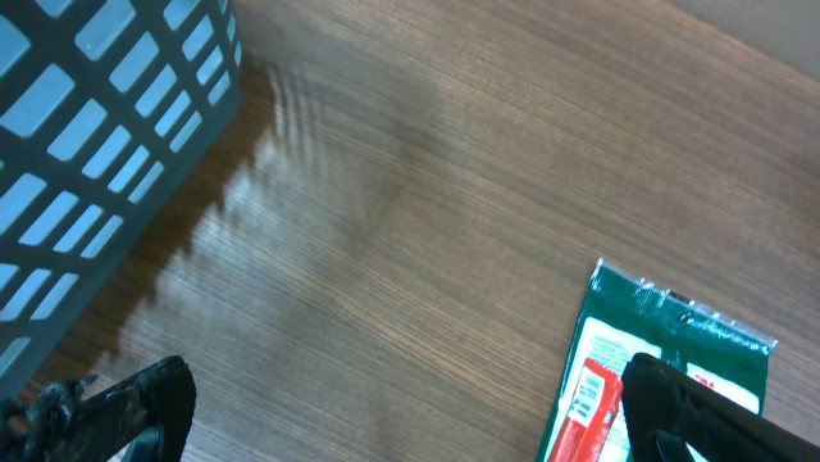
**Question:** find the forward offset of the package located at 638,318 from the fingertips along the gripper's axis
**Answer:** 16.7 centimeters forward.

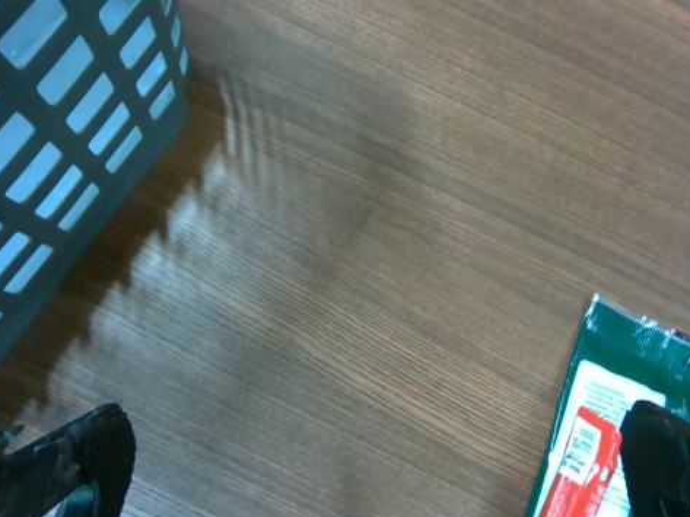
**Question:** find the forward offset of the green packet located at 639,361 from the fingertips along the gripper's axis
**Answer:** 16.7 centimeters forward.

